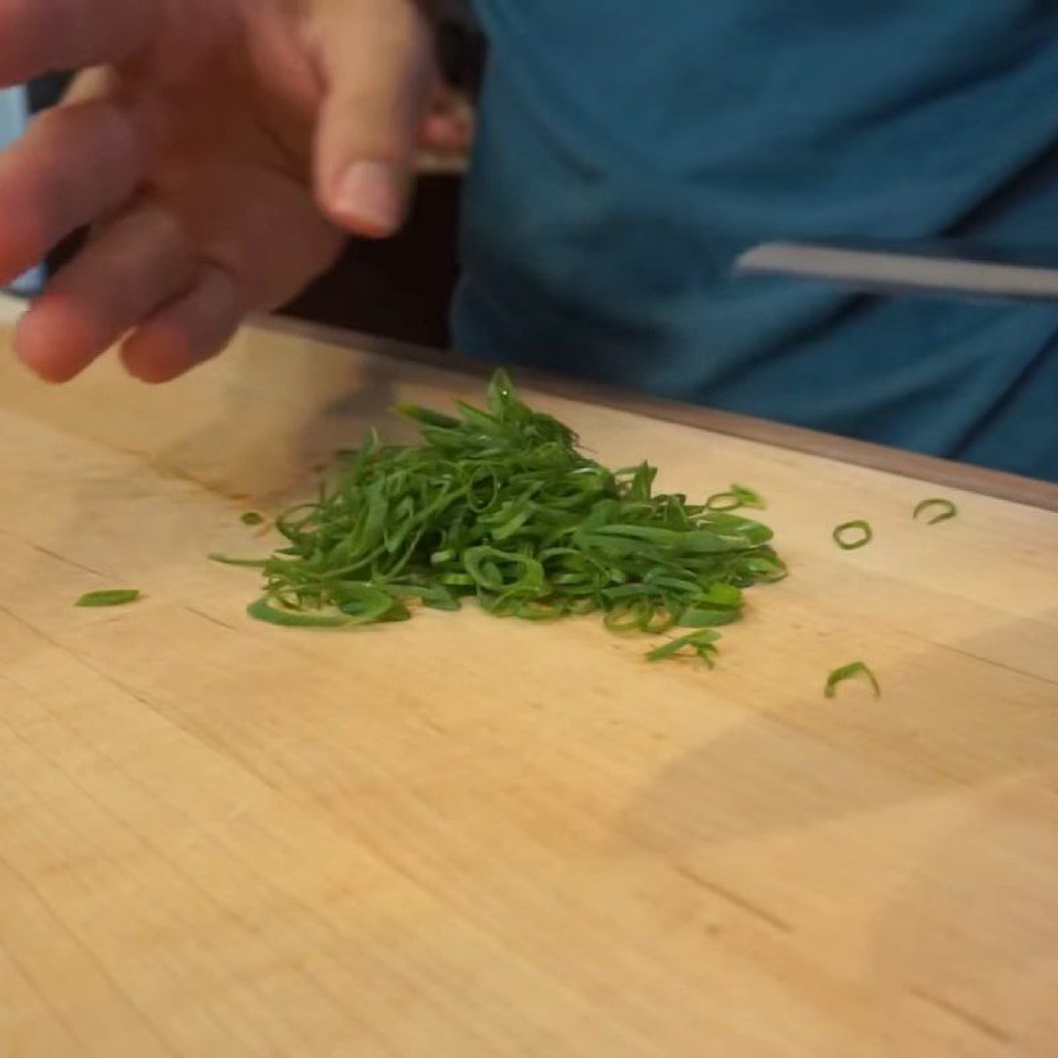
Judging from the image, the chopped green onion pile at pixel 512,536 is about 125 millimeters long.
